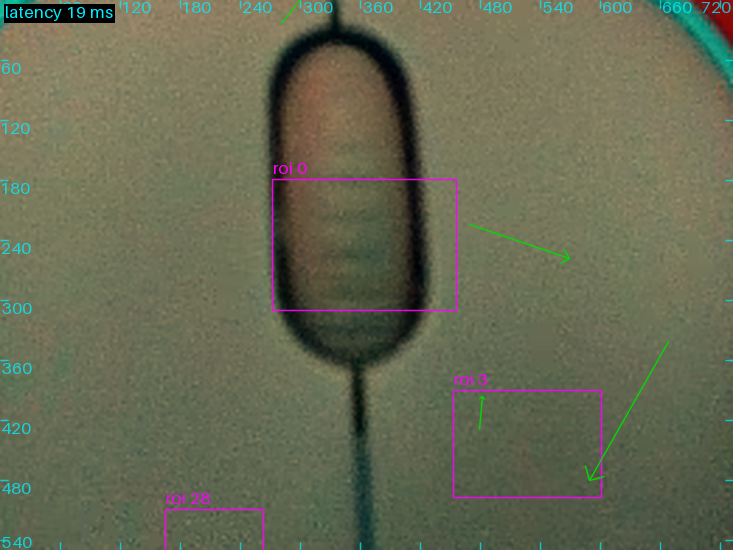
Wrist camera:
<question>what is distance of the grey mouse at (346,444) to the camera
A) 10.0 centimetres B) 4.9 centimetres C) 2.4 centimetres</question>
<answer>A</answer>
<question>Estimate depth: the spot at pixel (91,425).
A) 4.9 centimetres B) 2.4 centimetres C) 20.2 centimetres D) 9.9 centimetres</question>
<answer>D</answer>
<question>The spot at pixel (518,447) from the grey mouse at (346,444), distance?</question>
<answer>1.0 centimetres</answer>
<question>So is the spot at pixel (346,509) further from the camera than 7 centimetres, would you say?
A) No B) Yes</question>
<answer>B</answer>
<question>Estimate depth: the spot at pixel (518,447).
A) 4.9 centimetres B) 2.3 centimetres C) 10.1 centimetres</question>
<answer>C</answer>
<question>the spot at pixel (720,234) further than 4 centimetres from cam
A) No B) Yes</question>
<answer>B</answer>
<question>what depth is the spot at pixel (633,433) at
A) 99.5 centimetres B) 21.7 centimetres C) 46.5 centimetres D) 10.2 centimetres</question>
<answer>D</answer>
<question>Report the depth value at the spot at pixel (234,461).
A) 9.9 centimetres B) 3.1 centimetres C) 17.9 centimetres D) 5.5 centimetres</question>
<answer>A</answer>
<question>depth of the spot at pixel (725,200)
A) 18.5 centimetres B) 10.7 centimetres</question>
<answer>B</answer>
